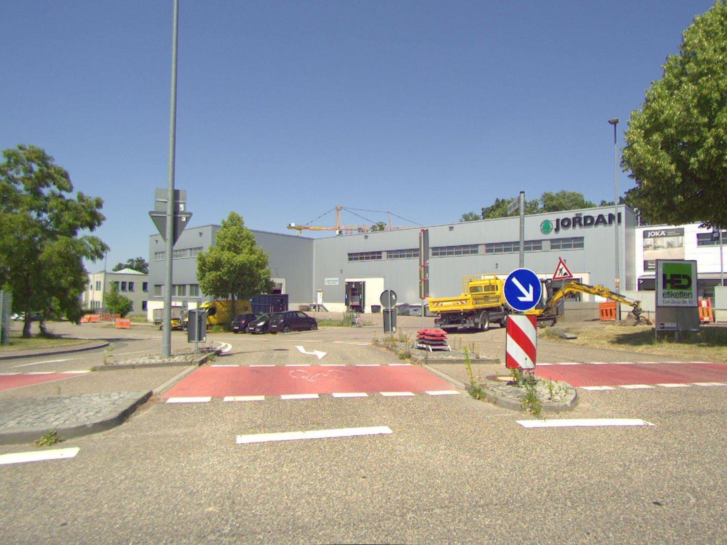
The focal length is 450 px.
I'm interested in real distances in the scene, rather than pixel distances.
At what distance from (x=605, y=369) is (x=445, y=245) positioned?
48775 mm

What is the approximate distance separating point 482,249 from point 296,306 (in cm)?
3049

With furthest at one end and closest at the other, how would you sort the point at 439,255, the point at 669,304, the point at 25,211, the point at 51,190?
1. the point at 439,255
2. the point at 51,190
3. the point at 25,211
4. the point at 669,304

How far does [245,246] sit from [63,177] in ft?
46.5

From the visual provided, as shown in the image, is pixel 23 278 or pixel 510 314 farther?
pixel 23 278

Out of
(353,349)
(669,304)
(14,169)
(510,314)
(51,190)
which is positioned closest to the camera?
(510,314)

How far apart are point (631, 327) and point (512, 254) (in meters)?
33.7

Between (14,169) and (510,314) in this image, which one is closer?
(510,314)

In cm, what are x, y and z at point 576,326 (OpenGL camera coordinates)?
(843, -204, -1757)

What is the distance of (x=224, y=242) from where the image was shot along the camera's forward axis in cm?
3628

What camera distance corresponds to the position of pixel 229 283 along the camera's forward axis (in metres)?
36.7

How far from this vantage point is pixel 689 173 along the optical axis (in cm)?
1292

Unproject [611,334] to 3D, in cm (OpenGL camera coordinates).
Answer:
(869, -209, -1556)

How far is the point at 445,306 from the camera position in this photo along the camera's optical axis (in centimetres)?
2321

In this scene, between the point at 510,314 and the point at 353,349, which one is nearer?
the point at 510,314

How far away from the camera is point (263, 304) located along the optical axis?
52.0 m

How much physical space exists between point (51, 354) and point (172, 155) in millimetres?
6319

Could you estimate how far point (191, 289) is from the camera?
6224cm

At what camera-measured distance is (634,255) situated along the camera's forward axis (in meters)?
47.1

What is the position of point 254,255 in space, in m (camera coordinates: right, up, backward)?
(-8.60, 1.25, -35.31)

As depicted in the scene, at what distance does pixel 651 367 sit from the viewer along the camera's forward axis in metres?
8.71

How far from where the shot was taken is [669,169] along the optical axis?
1194 cm

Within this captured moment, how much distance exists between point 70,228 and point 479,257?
41.5 metres
